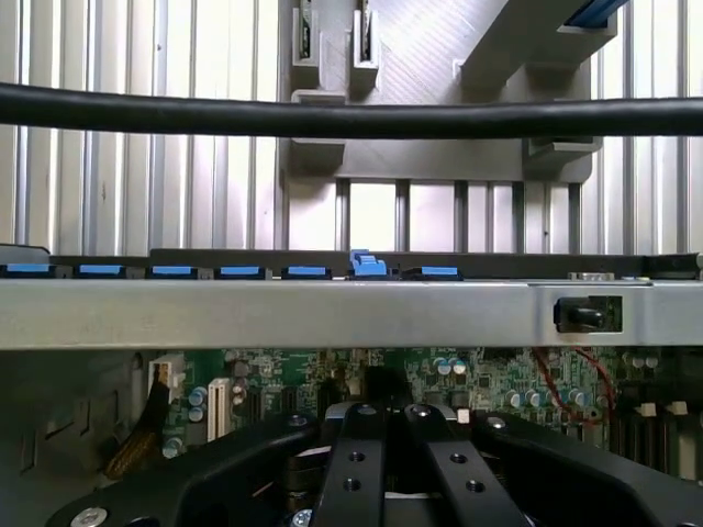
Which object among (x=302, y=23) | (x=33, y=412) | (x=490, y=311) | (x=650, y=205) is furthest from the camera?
(x=650, y=205)

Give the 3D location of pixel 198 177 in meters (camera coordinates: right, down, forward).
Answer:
(-0.097, -0.058, 0.274)

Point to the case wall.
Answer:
(331, 313)

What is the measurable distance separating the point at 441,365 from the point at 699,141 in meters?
0.251

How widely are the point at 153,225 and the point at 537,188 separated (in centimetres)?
25.4

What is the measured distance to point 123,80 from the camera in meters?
0.272

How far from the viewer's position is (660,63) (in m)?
0.305

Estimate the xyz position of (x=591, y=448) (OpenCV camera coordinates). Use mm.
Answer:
(53, 40, 94)

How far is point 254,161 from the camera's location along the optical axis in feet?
0.912

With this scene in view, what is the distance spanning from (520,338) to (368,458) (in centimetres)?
5.1

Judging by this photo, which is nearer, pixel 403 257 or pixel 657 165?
pixel 403 257

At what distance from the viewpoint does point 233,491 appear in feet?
0.299

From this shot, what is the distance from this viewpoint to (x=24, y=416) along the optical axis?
0.478 ft

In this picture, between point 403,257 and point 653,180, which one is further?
point 653,180

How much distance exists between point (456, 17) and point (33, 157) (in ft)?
0.934

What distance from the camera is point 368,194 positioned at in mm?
283

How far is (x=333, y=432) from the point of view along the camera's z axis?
0.369 ft

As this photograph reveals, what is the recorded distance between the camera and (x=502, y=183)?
292 millimetres
